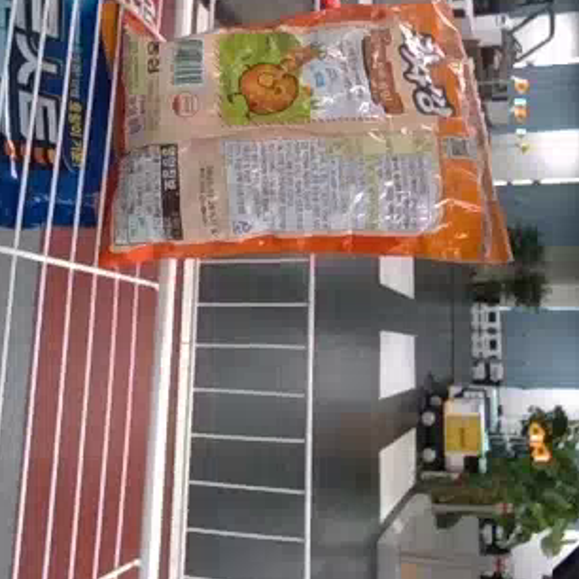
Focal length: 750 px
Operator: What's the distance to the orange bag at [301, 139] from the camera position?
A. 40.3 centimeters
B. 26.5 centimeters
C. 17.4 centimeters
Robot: A. 40.3 centimeters
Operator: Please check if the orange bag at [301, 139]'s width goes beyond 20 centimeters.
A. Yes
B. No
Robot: B. No
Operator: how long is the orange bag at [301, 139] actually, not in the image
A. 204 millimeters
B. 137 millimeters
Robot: A. 204 millimeters
